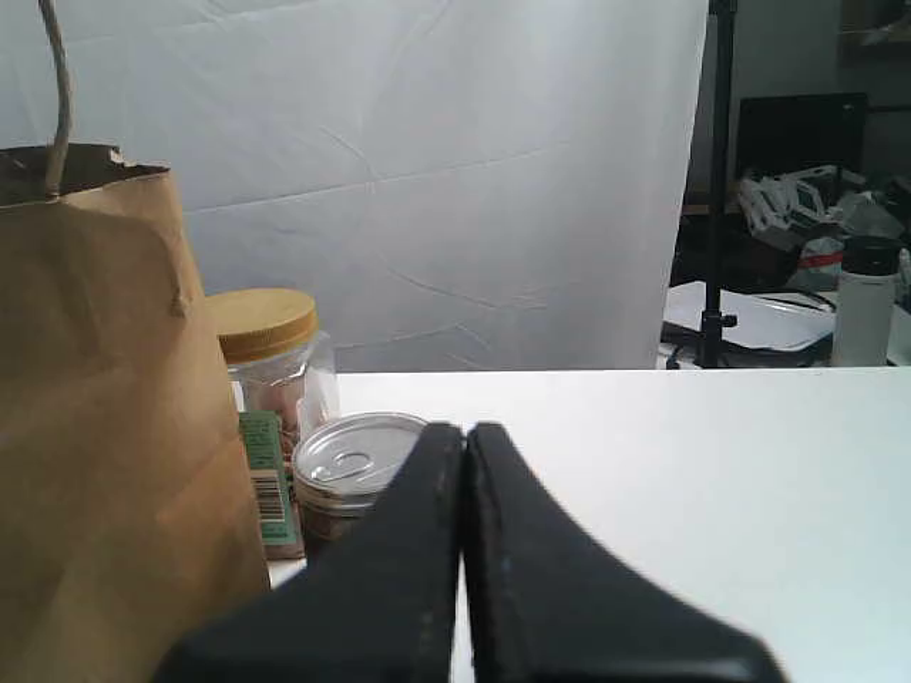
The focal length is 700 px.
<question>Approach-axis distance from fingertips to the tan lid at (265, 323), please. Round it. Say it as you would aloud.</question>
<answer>thirty-one centimetres</answer>
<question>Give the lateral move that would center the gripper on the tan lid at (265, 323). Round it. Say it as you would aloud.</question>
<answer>left eleven centimetres</answer>
